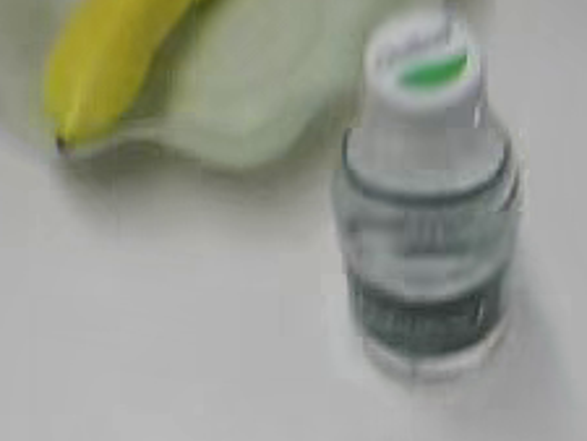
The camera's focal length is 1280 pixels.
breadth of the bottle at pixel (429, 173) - 5 cm
